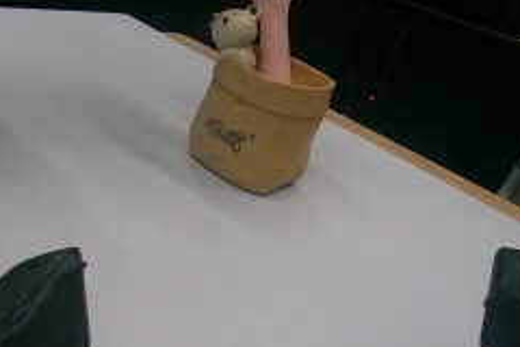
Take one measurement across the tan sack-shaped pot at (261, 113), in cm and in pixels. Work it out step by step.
Real size ≈ 7.5 cm
Edges: (205, 98), (311, 141)
Size in the image = √((311 - 205)² + (141 - 98)²) = 114 px
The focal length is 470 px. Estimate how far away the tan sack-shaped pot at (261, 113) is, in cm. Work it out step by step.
Distance from the camera = focal length × real size / size in the image = 470 × 7.5 / 114 = 30.9 cm
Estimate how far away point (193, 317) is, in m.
0.210
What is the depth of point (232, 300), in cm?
22.7
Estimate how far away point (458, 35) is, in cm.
102.1
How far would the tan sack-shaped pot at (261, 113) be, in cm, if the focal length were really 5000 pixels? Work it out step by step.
Distance from the camera = focal length × real size / size in the image = 5000 × 7.5 / 114 = 328.9 cm
